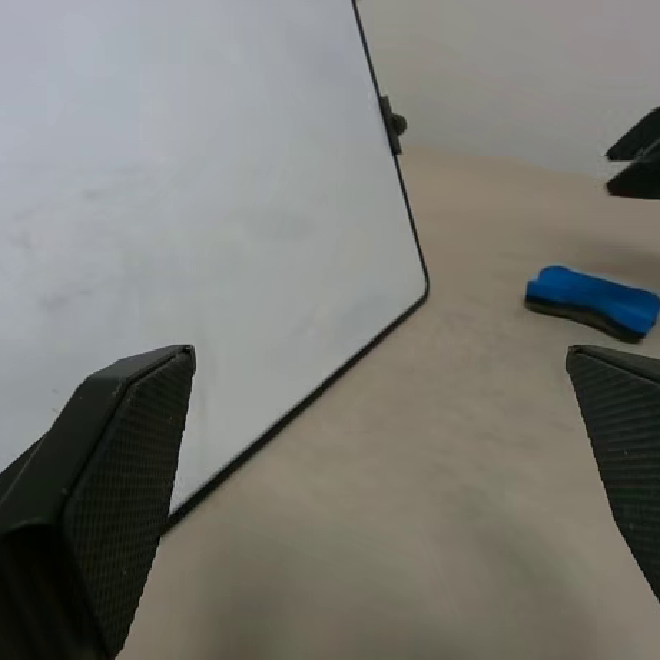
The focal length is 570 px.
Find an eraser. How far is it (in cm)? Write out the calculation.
Pixel: (591, 299)
Opposite edges: (530, 280), (656, 322)
Size in pixels = sqrt((656 - 530)^2 + (322 - 280)^2) = 133 px
Actual size ≈ 7.1 cm
Distance from the camera = focal length * actual size / size in pixels = 570 * 7.1 / 133 = 30.4 cm
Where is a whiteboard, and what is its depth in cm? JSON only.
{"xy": [120, 186], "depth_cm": 18.0}
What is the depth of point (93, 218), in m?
0.17
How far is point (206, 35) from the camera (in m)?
0.21
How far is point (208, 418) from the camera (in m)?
0.20
